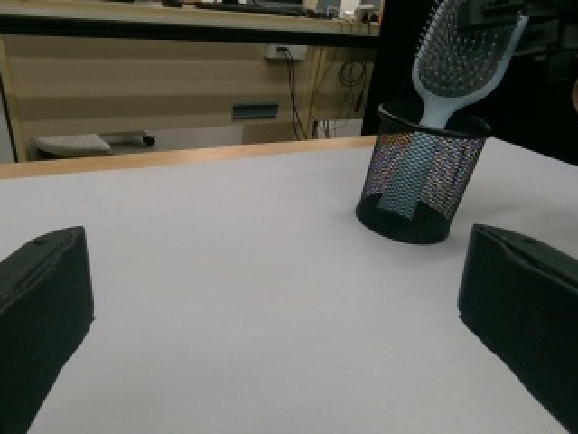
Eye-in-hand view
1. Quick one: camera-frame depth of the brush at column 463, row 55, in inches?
around 12.7 inches
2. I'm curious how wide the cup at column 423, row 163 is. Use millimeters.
around 75 millimeters
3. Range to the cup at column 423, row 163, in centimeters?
around 29.9 centimeters
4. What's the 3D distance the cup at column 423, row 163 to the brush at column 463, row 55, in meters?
around 0.106 meters
